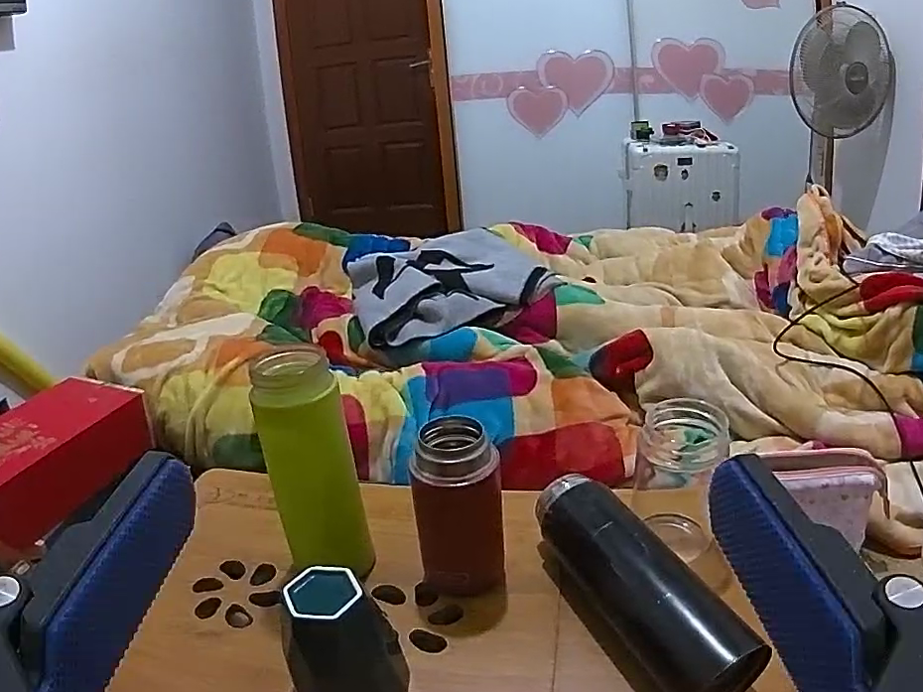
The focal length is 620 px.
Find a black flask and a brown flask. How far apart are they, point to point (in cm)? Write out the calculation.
Black flask: at (650, 600), depth ≈ 32.0 cm
Brown flask: at (457, 505), depth ≈ 38.0 cm
Difference in the image plane ≈ 12.5 cm
Depth difference = 38.0 - 32.0 = 6.0 cm
Straight-line distance = sqrt(difference in the image plane^2 + depth difference^2) = sqrt(12.5^2 + 6.0^2) = 13.9 cm
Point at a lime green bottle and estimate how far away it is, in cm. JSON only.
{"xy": [310, 461], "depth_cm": 39.0}
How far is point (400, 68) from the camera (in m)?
2.857
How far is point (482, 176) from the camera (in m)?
2.409
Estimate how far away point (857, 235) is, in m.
1.139
